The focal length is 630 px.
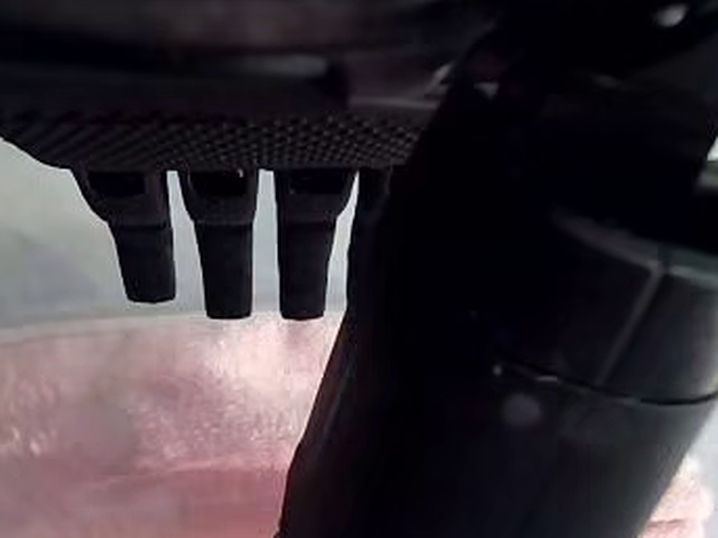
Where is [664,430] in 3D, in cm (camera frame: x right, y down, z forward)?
(2.2, 1.2, 4.6)

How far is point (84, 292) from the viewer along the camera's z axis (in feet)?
1.012

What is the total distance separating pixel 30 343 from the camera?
23.8cm

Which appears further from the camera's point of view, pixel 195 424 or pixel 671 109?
pixel 195 424

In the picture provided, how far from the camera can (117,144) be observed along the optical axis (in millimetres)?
73

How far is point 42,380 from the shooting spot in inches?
9.18

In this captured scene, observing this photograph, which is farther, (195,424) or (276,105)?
(195,424)

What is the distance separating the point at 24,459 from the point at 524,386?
9.51 inches

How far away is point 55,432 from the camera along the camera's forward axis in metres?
0.230

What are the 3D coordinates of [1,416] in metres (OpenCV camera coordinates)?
(-0.139, 0.057, 0.232)

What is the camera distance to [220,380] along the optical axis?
235 millimetres

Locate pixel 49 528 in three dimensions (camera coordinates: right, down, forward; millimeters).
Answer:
(-116, 97, 220)

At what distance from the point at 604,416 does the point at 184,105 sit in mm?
44

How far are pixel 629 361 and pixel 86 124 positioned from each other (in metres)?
0.056

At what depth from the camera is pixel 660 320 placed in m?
0.043

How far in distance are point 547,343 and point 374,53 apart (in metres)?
0.026

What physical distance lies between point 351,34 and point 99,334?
0.217 m

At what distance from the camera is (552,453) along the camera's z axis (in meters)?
0.046

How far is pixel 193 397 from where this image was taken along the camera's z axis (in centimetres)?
23.3

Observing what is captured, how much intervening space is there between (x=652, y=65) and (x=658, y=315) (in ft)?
0.063

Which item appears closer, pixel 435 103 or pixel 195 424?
pixel 435 103
